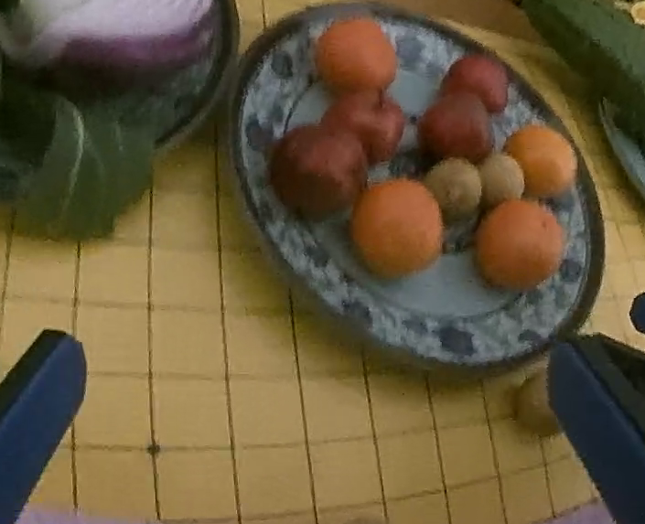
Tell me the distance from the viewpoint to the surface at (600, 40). It's 26.2 cm away.
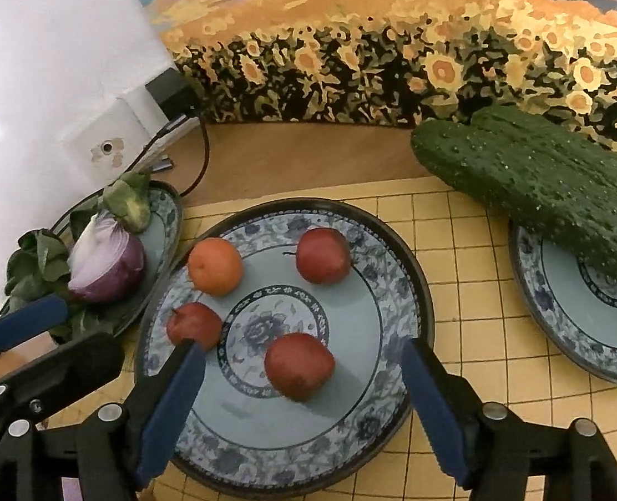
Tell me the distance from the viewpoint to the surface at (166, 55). It's 31.0 cm away.
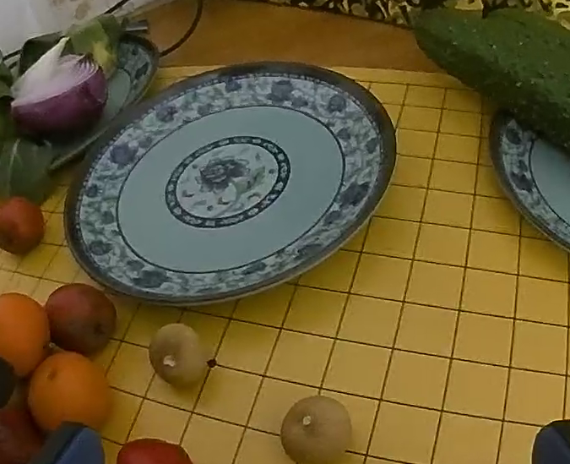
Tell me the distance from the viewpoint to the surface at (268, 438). It's 18.4 cm away.
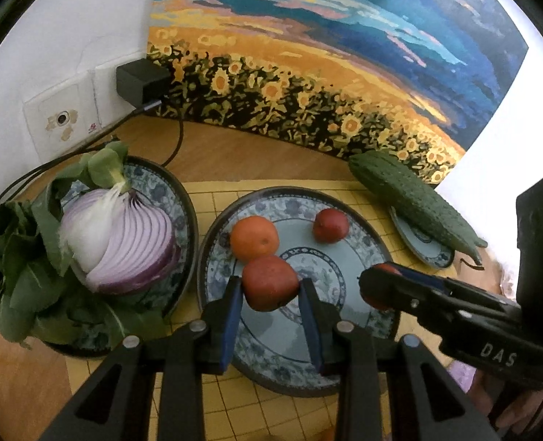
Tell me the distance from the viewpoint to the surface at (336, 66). It's 20.1 cm away.
